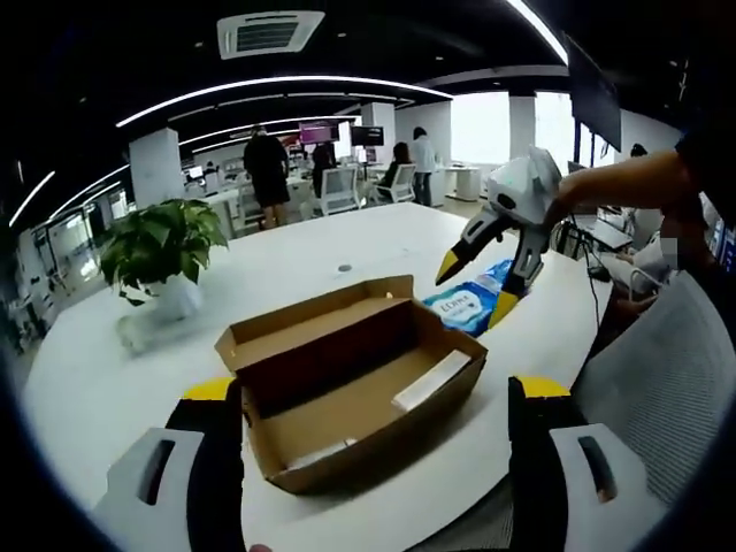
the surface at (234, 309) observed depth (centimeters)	51.9
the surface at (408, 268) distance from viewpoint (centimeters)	66.8
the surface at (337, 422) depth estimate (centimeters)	28.2
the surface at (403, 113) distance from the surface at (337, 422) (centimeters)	763.8
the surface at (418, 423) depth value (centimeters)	24.1
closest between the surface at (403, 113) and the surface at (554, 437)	surface at (554, 437)
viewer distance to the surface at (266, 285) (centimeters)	61.3
